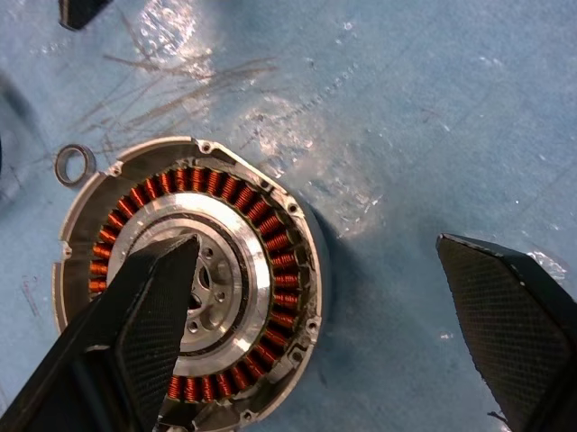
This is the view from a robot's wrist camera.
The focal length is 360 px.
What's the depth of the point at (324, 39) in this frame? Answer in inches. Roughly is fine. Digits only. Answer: 5
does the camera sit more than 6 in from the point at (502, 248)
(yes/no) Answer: no
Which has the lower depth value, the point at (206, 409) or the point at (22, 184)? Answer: point at (206, 409)
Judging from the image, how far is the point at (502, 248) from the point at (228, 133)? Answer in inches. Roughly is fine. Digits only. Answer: 4
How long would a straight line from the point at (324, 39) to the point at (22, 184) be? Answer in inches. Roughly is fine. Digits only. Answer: 6
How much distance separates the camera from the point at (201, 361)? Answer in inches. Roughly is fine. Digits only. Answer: 5
